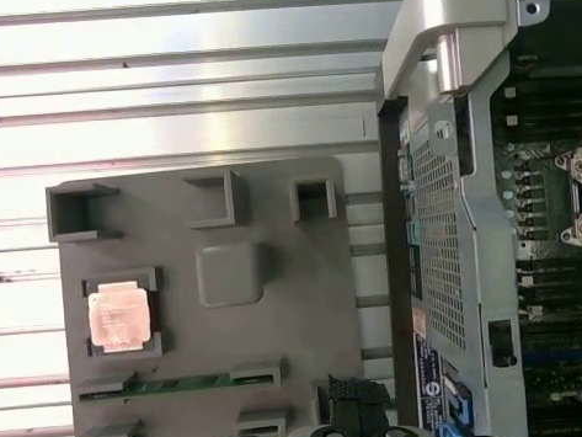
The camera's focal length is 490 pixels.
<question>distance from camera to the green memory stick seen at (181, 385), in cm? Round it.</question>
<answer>36 centimeters</answer>
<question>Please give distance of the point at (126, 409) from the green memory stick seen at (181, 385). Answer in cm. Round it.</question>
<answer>5 centimeters</answer>
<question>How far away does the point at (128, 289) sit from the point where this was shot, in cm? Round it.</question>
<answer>36 centimeters</answer>
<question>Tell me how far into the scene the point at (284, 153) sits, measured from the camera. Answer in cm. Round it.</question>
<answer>38 centimeters</answer>
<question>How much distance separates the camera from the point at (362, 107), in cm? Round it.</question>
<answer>38 centimeters</answer>
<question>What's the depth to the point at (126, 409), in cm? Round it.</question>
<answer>37 centimeters</answer>
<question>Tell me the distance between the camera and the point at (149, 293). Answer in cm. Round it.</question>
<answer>36 centimeters</answer>
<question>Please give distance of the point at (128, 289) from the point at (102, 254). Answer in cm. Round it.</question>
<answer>4 centimeters</answer>
